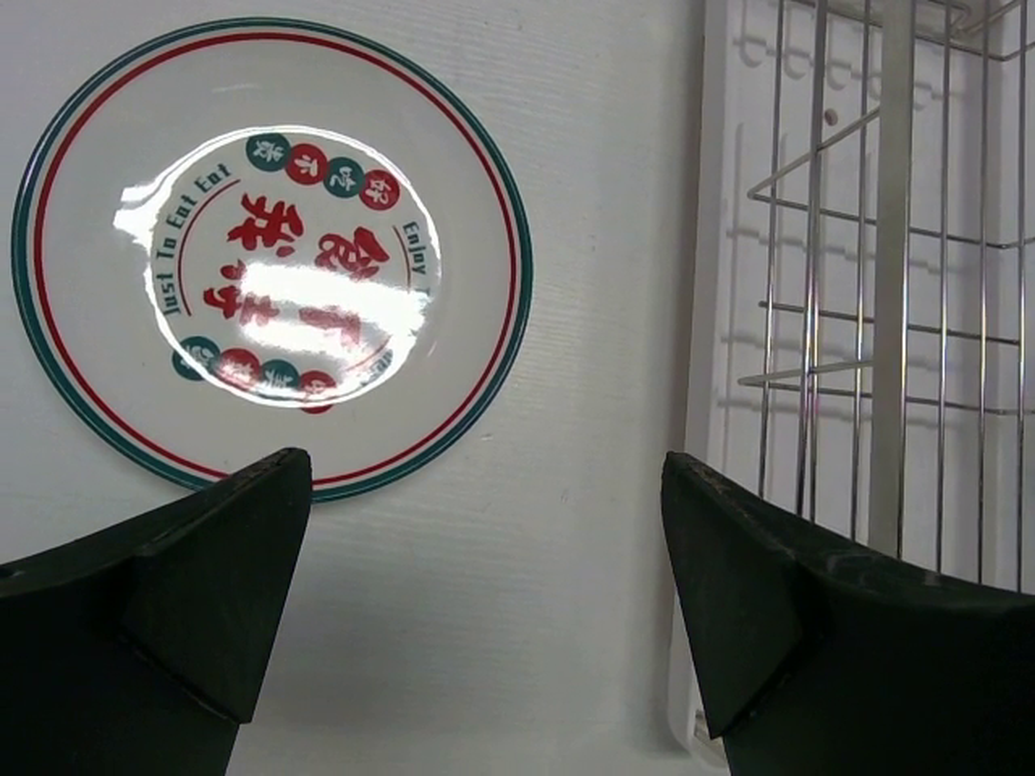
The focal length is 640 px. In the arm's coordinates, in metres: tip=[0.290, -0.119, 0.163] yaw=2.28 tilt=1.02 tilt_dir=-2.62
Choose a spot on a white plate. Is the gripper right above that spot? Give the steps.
White plate: pixel (270, 246)
Going straight down, the gripper lands at: (408, 463)
Offset right in the picture ≈ -0.059 m
Offset up in the picture ≈ 0.092 m
Picture right, in the arm's axes = (cos(yaw), sin(yaw)) = (cos(2.28), sin(2.28)) = (-0.651, 0.759)
Picture up, in the arm's axes = (-sin(yaw), cos(yaw)) = (-0.759, -0.651)
Move = offset right × picture right + offset up × picture up = -0.059 × (-0.651, 0.759) + 0.092 × (-0.759, -0.651) = (-0.031, -0.105) m
New position = tip + move = (0.290, -0.119) + (-0.031, -0.105) = (0.259, -0.224) m
Length of the move = √((-0.031)² + (-0.105)²) = 0.109 m
Lined up (within 0.02 m)? 0.109 ≥ 0.02, so no
